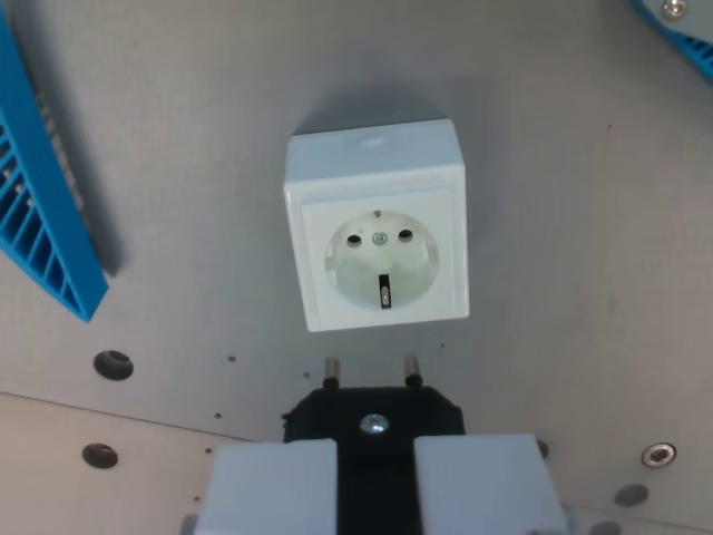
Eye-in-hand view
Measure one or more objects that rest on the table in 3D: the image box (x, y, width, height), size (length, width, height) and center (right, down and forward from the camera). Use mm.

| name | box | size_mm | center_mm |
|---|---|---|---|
| white power socket | [284, 120, 185, 211] | [59, 59, 51] | [8, -18, 252] |

